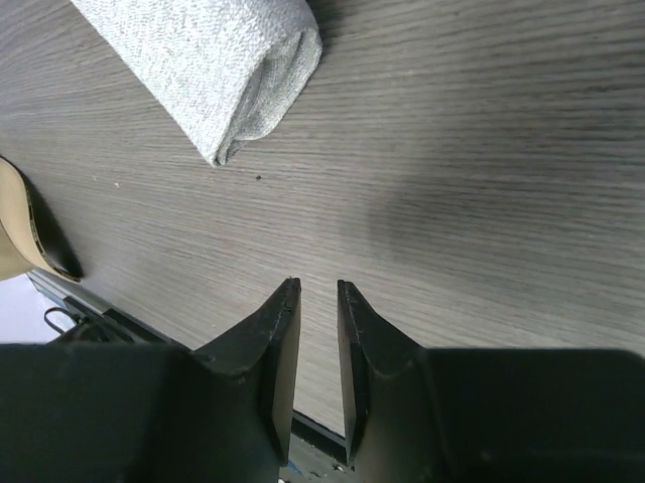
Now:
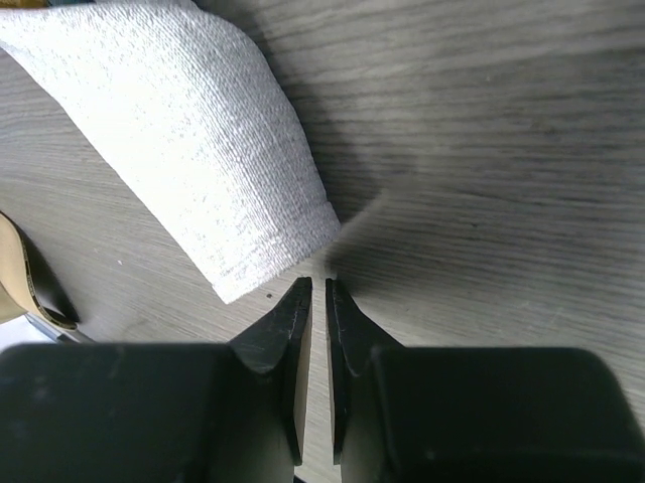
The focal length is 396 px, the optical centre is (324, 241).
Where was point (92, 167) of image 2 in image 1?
[86, 71]
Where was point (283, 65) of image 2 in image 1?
out of view
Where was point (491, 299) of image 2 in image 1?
[478, 106]
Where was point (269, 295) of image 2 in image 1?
[259, 176]
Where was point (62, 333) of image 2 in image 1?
[67, 294]
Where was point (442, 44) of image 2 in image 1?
out of view
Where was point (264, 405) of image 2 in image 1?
on the gripper
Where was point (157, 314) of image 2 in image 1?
[154, 240]
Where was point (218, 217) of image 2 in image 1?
[197, 38]
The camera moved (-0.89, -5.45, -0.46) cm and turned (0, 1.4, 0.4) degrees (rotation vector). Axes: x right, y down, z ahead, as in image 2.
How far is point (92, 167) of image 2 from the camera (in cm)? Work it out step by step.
Same point in image 1: (86, 71)
Lens distortion: small
Corrected for the turn = (86, 71) rotated by (0, -1.4, -0.4) degrees = (71, 70)
Shift in y = 70 - 167 = -97 px
Pixels from centre = 70 - 241 = -171 px
Depth = (focal length · move down - pixels from centre · move ahead) / shift = (396 · (-5.45) - (-171) · (-0.46)) / (-97) = (-2158.2 - 78.66) / (-97) = -2236.86 / (-97) = 23.1 cm
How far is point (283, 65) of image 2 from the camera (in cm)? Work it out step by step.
Same point in image 1: out of view, so can't triangulate
Depth by eye ≈ 11.4 cm
